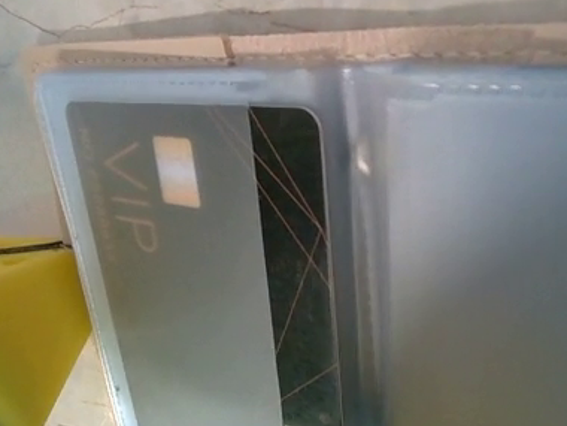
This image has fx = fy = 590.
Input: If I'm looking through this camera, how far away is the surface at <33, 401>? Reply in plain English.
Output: The surface at <33, 401> sits about 113 millimeters away.
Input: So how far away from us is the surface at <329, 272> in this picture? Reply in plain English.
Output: Somewhere near 86 millimeters.
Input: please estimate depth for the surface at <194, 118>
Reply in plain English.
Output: The surface at <194, 118> sits about 91 millimeters away.
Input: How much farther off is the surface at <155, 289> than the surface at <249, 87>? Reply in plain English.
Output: 26 millimeters, approximately.
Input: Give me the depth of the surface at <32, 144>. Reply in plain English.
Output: Around 140 millimeters.
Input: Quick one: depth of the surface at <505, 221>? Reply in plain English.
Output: About 70 millimeters.
